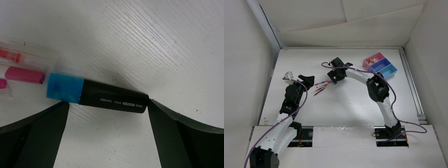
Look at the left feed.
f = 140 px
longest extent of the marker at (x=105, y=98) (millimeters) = 103
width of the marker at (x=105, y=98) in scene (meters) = 0.025
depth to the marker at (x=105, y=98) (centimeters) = 13.9
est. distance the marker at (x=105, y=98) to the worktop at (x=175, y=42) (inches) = 3.6
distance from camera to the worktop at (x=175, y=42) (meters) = 0.143
